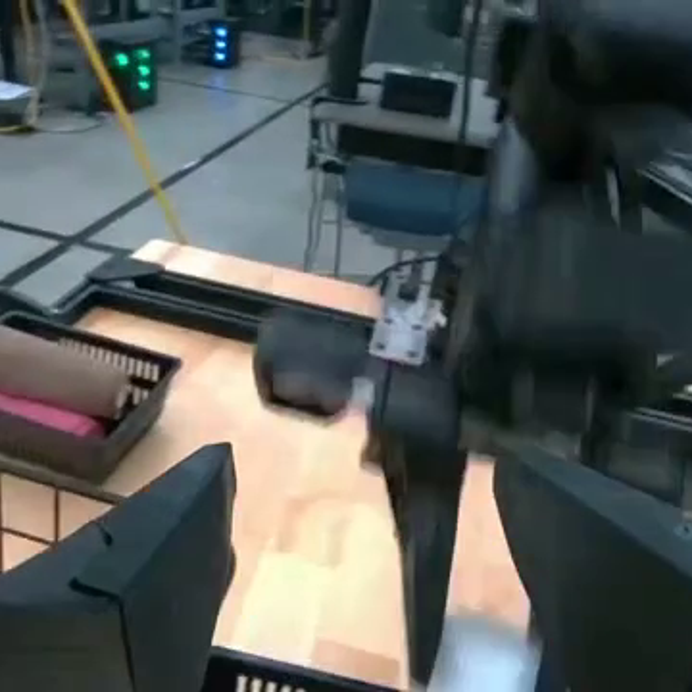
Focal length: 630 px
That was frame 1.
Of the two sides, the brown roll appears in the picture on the left.
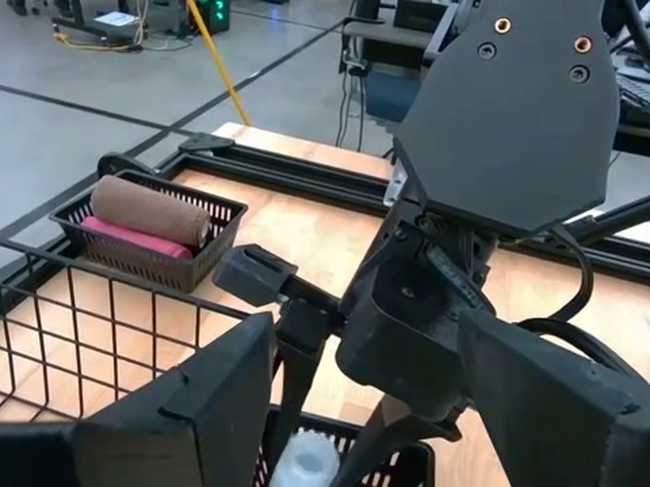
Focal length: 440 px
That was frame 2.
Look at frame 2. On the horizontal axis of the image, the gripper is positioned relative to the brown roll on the right.
